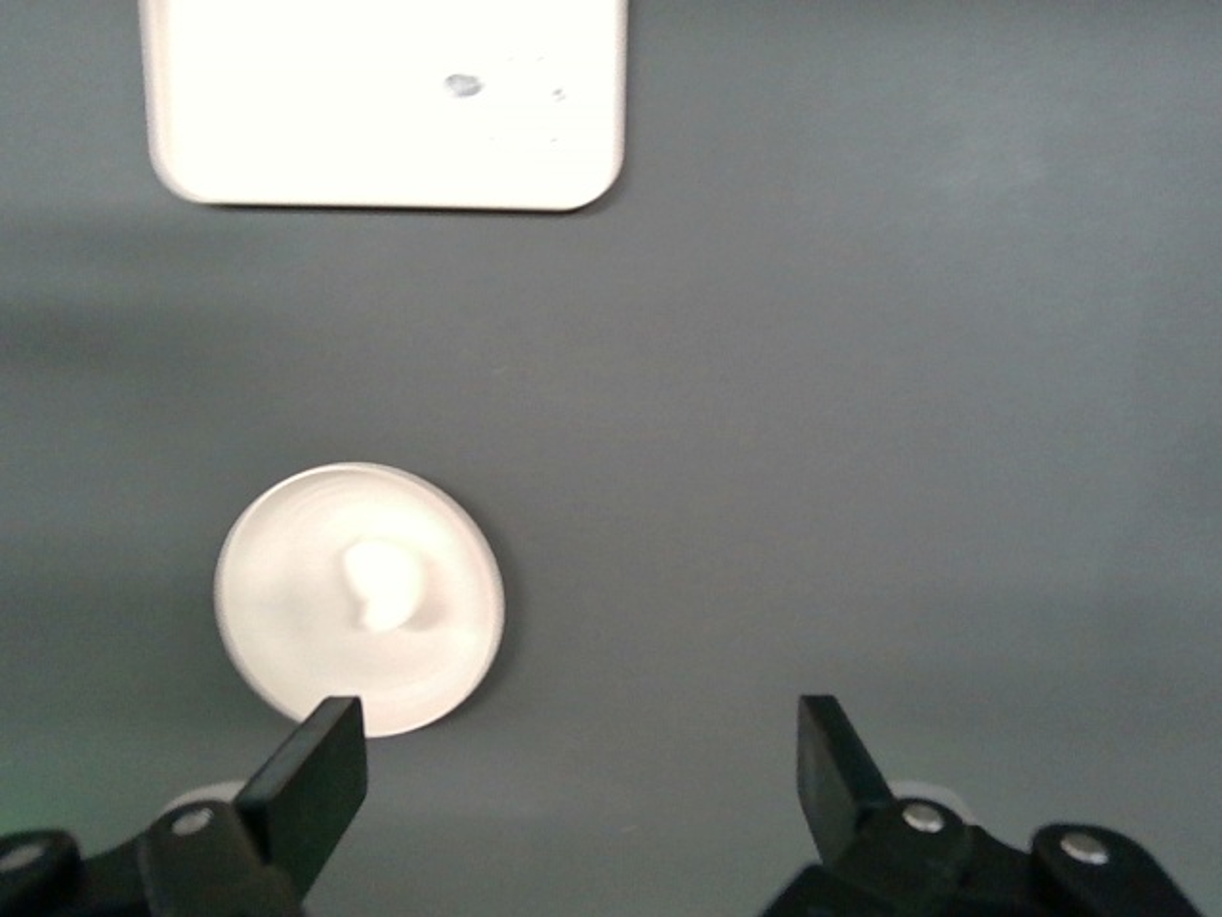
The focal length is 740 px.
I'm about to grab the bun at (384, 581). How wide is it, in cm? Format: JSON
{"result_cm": 5.8}
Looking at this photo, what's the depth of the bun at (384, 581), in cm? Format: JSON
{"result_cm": 52.9}
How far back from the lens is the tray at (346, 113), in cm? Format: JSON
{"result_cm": 48.4}
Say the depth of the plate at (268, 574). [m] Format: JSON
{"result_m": 0.530}
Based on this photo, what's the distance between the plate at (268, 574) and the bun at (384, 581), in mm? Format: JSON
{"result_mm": 85}
